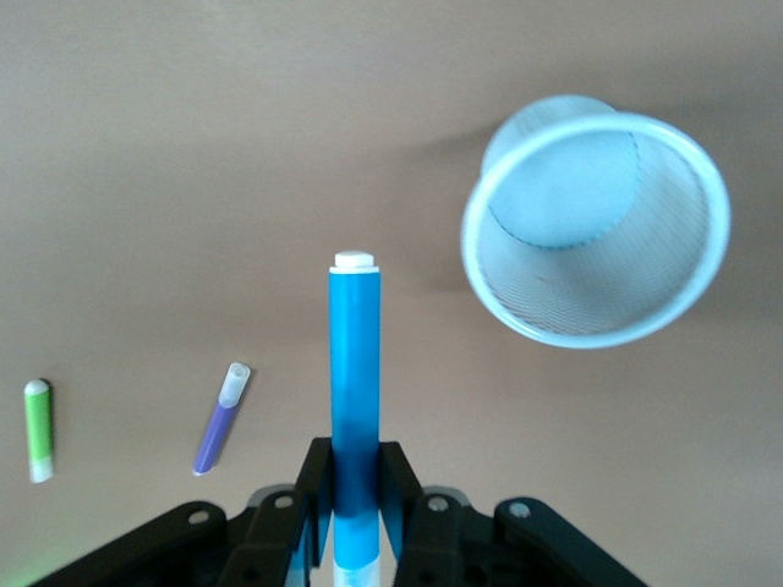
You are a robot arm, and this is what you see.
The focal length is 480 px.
- Is the blue cup at pixel column 596, row 223 small enough across to fit between gripper fingers set to 7 centimetres? (Y/N)
- N.
- Against the blue marker at pixel column 355, row 275, is the blue cup at pixel column 596, row 223 farther from or nearer to the camera? Reply farther or closer.
- Farther.
- Horizontally in the photo, is the path from the blue cup at pixel column 596, row 223 to the blue marker at pixel column 355, row 275 to the right or to the left?
- Left.
